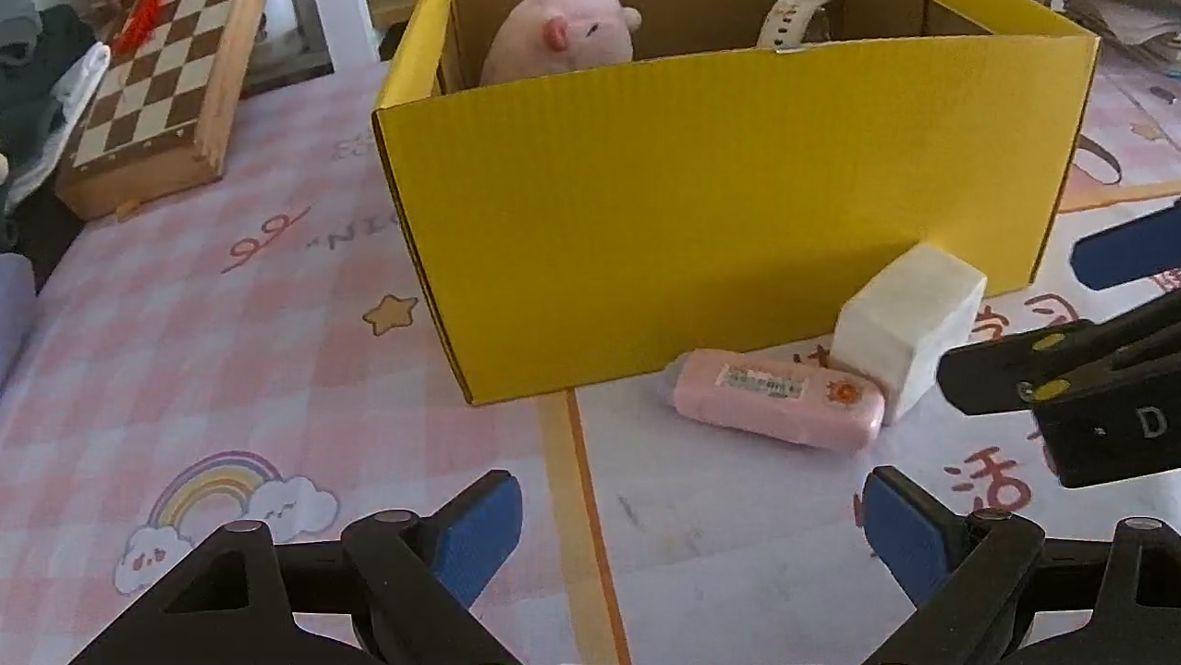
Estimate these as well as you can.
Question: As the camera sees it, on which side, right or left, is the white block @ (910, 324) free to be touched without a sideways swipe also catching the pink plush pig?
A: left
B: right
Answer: B

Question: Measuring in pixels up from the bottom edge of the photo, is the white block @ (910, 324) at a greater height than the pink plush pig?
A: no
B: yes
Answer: A

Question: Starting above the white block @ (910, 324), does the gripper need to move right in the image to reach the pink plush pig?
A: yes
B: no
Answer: B

